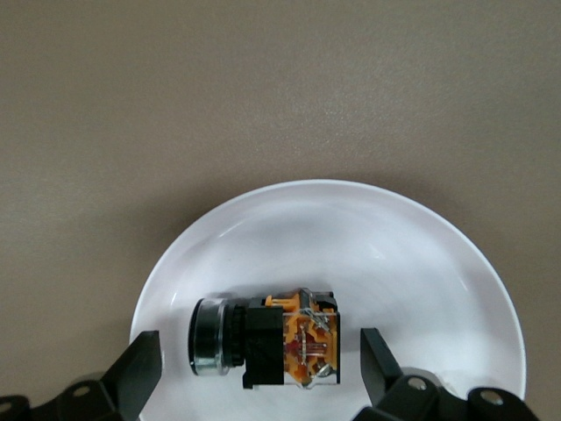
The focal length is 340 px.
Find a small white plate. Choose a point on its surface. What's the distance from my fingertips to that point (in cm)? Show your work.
Where the fingertips would meet: at (260, 335), depth ≈ 16.4 cm
Small white plate: at (404, 274), depth ≈ 16.5 cm
Forward = object depth - fingertip depth = 16.5 - 16.4 = 0.1 cm
Right of the fingertips ≈ 7.0 cm
Down from the fingertips ≈ -2.9 cm
Distance = √(forward² + right² + down²) = √(0.1² + 7.0² + (-2.9)²) = 7.6 cm
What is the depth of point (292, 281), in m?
0.17
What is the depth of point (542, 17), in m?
0.15
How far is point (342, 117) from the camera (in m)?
0.16
